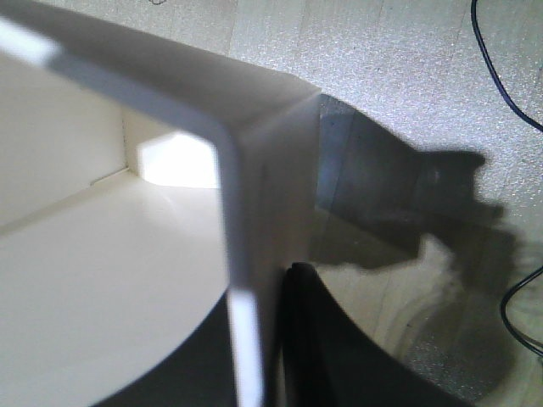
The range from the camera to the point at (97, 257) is 35.2cm.
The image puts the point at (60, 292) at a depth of 29.4cm.
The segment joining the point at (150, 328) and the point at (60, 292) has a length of 7.6cm.
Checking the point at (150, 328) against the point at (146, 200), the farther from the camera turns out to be the point at (146, 200).
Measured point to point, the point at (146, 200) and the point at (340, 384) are 44.4cm apart.
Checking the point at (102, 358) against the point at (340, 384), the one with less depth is the point at (340, 384).
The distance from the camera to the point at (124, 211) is 44.5cm.
